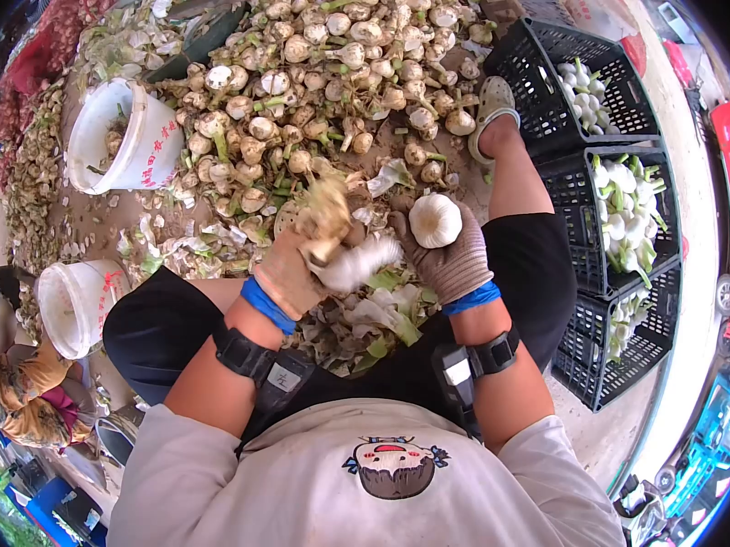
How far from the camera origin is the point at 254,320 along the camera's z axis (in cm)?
24.7

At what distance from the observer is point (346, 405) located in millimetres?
317

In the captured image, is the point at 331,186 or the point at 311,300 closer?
the point at 331,186

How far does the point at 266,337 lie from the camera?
253 mm

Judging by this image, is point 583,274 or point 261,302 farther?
point 583,274

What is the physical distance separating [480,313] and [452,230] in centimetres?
9.0

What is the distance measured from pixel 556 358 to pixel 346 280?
739 mm

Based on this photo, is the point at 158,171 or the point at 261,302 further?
the point at 158,171

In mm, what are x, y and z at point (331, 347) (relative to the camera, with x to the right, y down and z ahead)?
(-69, 153, 570)

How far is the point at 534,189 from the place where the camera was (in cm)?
39.6

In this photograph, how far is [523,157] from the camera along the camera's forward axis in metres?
0.438

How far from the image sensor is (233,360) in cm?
23.1

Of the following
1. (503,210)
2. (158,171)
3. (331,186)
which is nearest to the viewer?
(331,186)

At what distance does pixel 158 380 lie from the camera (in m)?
0.255

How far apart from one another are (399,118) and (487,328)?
49.7 centimetres

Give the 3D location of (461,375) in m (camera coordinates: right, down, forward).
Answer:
(0.098, 0.101, 0.259)

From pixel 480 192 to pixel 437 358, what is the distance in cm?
47.2

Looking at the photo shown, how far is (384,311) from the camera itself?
1.602 feet

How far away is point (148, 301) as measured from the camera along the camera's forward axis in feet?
0.914

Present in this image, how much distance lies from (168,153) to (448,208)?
0.579 meters

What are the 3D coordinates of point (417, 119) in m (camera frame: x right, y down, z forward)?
(0.108, -0.309, 0.499)

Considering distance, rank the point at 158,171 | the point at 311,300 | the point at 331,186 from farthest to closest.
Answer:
the point at 158,171, the point at 311,300, the point at 331,186

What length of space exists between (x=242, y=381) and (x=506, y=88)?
74.6 centimetres
